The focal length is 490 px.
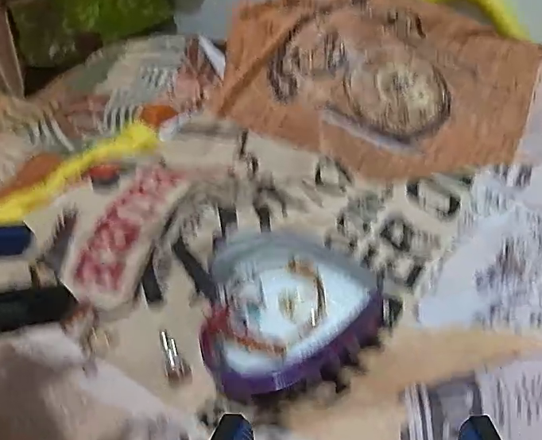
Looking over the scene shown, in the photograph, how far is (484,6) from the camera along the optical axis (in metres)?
1.150

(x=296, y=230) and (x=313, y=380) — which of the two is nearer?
(x=313, y=380)

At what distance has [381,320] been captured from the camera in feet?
0.877

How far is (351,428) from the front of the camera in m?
0.193

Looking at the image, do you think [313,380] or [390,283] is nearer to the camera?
[313,380]

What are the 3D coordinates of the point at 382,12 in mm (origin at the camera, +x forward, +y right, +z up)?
(590, 133, 276)

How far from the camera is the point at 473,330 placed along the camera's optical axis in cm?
24.2

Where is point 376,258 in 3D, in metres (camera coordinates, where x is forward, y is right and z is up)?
(0.312, 0.068, -0.024)

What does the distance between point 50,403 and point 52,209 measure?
0.178 meters

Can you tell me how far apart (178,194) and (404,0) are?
473 mm

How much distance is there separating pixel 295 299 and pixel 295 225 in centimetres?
7.5

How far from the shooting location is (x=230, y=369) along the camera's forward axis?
9.36 inches

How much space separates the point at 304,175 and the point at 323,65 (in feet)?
0.474

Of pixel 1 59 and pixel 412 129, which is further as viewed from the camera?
pixel 1 59

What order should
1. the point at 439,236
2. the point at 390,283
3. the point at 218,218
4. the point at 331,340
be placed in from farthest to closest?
the point at 218,218, the point at 439,236, the point at 390,283, the point at 331,340

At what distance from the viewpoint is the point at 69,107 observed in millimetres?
1012

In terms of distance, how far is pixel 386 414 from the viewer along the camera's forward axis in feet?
0.642

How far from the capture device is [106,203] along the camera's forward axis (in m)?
0.373

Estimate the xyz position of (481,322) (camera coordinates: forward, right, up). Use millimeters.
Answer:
(246, 115, -54)

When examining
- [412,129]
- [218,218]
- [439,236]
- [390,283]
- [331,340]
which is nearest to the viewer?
[331,340]

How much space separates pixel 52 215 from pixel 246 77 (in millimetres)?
283

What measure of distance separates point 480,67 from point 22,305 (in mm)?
615

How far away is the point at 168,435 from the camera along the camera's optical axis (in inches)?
9.48
